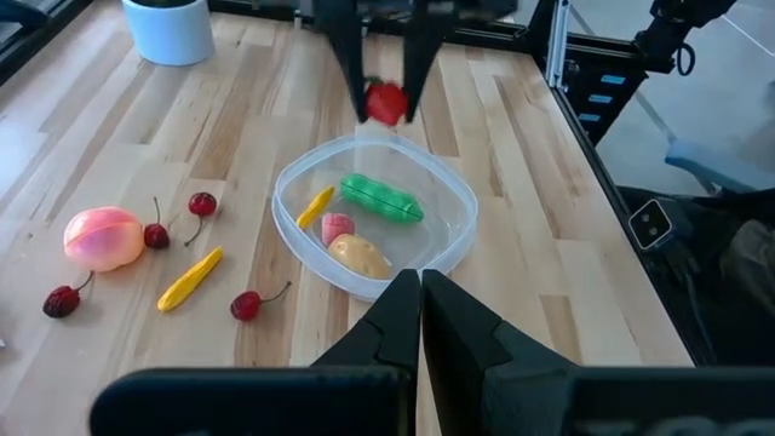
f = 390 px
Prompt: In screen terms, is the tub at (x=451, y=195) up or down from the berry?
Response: down

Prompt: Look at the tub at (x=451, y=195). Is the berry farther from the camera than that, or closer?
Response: closer

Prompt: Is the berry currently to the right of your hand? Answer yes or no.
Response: no

